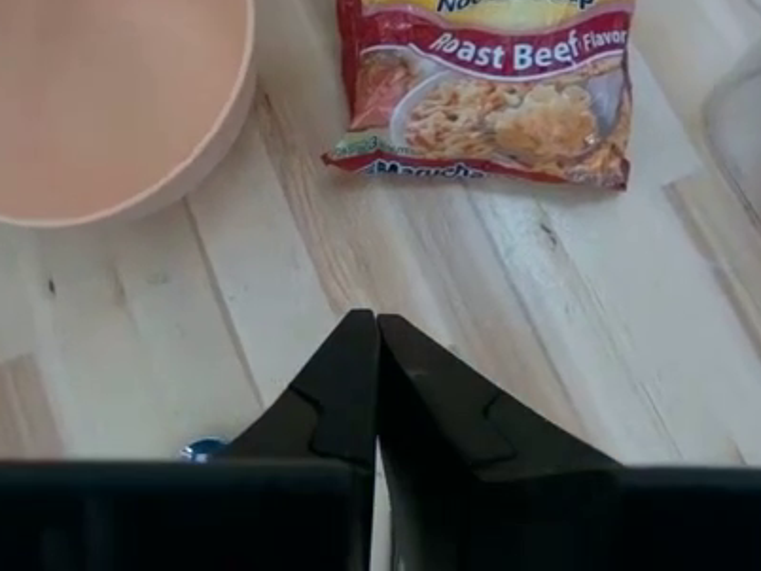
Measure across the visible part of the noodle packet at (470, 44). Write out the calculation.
Physical size ≈ 11.4 cm
Edges: (343, 44), (625, 44)
Size in the image = 625 - 343 = 282 px
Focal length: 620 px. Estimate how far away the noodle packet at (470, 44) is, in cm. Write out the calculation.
Distance = focal length · physical size / size in the image = 620 · 11.4 / 282 = 25.1 cm
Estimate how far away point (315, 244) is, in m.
0.282
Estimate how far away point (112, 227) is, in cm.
29.6
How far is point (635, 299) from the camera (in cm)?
26.1
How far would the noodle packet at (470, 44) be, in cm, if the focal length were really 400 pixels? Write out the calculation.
Distance = focal length · physical size / size in the image = 400 · 11.4 / 282 = 16.2 cm
